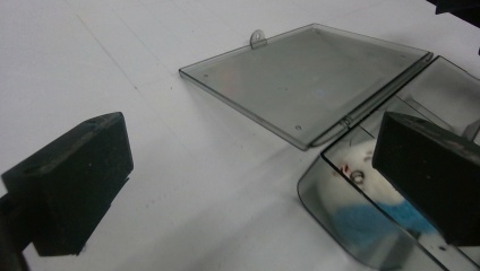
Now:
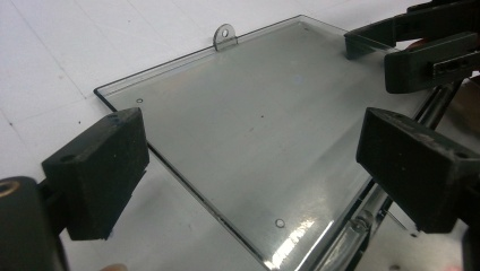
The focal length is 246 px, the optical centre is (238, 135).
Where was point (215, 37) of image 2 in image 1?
[251, 39]
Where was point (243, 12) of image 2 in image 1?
[270, 23]
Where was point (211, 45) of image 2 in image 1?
[248, 44]
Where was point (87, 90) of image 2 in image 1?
[174, 71]
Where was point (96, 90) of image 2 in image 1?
[180, 70]
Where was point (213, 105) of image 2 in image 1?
[252, 81]
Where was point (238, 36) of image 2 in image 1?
[267, 38]
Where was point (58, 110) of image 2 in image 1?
[159, 81]
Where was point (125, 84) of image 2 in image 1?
[195, 67]
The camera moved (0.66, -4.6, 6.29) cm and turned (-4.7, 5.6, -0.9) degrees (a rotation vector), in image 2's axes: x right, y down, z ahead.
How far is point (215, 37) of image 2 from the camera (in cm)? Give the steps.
In image 1: (251, 39)
Lens distortion: small
Without the rotation = (251, 39) rotated by (4.7, -5.6, 0.9) degrees = (229, 15)
Shift in y = 15 - 37 = -22 px
Pixels from centre = 15 - 135 = -120 px
Depth = (focal length · move down - pixels from centre · move ahead) / shift = (246 · (-4.6) - (-120) · 6.29) / (-22) = (-1131.6 - (-754.8)) / (-22) = -376.8 / (-22) = 17.1 cm
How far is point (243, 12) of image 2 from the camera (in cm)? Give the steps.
In image 1: (270, 23)
Lens distortion: small
Without the rotation = (270, 23) rotated by (4.7, -5.6, 0.9) degrees = (249, -1)
Shift in y = -1 - 12 = -13 px
Pixels from centre = -1 - 135 = -136 px
Depth = (focal length · move down - pixels from centre · move ahead) / shift = (246 · (-4.6) - (-136) · 6.29) / (-13) = (-1131.6 - (-855.44)) / (-13) = -276.16 / (-13) = 21.2 cm
